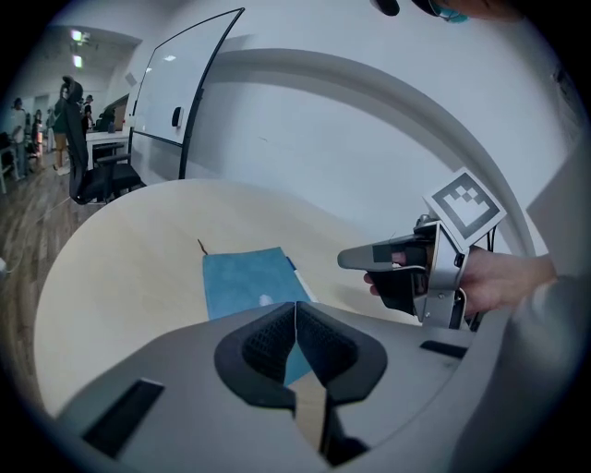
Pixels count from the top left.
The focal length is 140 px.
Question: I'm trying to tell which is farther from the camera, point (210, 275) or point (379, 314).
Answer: point (379, 314)

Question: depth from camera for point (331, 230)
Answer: around 0.583 m

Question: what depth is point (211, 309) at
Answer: around 0.158 m

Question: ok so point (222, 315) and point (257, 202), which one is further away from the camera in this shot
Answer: point (257, 202)

